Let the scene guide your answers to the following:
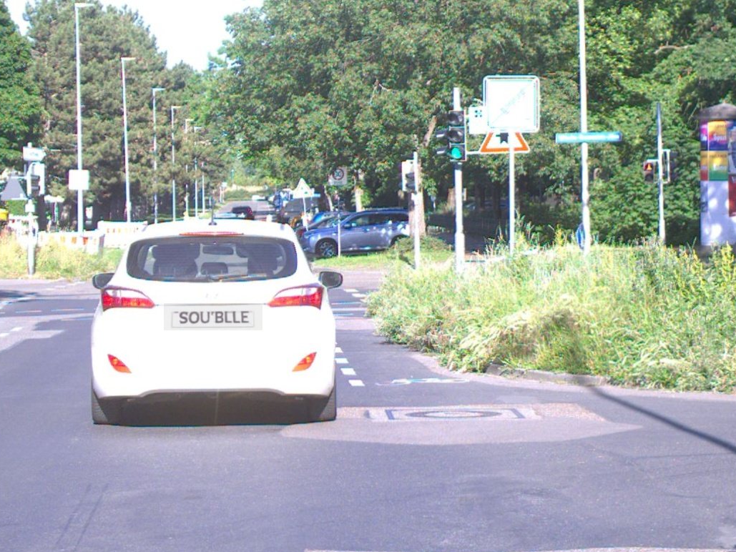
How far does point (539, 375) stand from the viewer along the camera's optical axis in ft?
75.0

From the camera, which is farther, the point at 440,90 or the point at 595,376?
the point at 440,90

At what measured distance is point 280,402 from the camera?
17.5m

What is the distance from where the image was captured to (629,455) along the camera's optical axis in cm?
1540

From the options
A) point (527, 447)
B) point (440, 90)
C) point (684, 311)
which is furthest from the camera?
point (440, 90)

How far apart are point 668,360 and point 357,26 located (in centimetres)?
5407

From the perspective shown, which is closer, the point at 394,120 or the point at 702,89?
the point at 394,120

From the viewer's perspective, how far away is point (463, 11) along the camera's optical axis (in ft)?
244

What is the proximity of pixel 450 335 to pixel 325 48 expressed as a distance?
46.0 meters

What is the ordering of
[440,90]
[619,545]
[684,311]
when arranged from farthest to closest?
[440,90] → [684,311] → [619,545]

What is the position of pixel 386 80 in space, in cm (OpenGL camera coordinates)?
(57, 587, -7386)

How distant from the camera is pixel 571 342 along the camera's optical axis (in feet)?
73.6

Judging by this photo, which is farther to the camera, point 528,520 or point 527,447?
point 527,447

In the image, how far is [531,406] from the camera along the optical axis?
19392 millimetres

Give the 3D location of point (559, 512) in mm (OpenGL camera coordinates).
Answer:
(960, -1175, -12319)

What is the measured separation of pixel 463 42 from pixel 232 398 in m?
57.6

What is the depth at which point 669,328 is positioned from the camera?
21415 mm

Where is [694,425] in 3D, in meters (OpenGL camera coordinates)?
(2.32, -1.05, -17.50)

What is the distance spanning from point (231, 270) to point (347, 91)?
197ft

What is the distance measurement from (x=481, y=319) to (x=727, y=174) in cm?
4562

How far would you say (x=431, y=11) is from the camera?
72.9 m

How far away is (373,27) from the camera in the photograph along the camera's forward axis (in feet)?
249

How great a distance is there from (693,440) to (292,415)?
368cm
